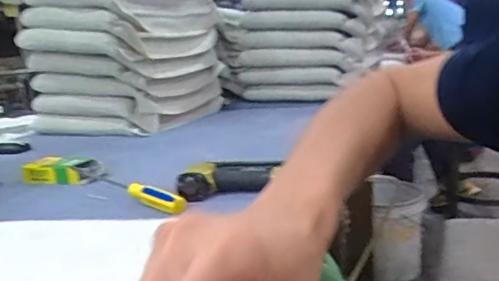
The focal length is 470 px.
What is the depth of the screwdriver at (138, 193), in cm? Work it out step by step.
Edges: (96, 178), (185, 210)
True size across the line of sight ~ 14.6 cm
Size in pixels = sqrt((185 - 96)**2 + (210 - 178)**2) = 95 px
Depth = focal length * true size / size in pixels = 470 * 14.6 / 95 = 72.2 cm
